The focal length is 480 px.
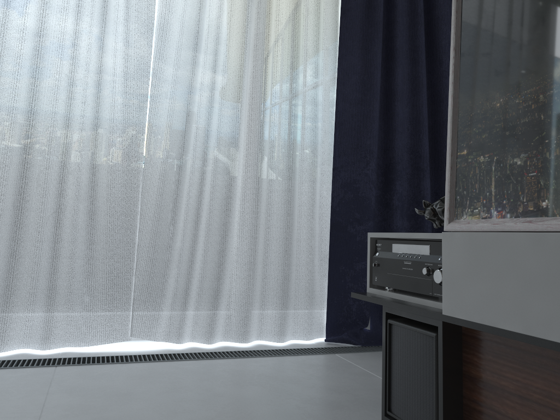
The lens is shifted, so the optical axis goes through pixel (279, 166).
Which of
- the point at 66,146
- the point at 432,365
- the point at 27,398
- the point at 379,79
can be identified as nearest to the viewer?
the point at 432,365

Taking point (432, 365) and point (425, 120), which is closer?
point (432, 365)

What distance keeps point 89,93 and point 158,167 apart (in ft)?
1.38

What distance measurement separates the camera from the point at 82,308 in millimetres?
1916

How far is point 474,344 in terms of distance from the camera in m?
1.08

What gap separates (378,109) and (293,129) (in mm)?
490

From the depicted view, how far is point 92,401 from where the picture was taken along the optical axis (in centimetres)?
135

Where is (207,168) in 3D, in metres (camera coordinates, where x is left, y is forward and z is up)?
(0.32, 2.16, -0.01)

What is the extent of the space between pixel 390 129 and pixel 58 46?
162 cm

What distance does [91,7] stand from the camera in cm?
210

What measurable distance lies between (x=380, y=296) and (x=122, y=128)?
4.22 feet

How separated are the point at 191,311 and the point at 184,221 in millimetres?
386

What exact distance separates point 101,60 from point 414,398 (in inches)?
66.7

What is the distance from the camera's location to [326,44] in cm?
250

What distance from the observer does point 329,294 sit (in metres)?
2.31

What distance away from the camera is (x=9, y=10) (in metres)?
1.95

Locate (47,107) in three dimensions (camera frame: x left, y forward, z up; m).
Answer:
(0.95, 1.98, 0.24)

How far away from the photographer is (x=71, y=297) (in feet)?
6.34

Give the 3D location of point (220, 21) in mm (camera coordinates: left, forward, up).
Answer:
(280, 2262, 680)

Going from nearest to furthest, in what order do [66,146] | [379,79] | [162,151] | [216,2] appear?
[66,146], [162,151], [216,2], [379,79]

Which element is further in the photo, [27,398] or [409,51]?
[409,51]

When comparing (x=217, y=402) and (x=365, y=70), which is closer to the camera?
(x=217, y=402)

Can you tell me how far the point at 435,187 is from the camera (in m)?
2.61
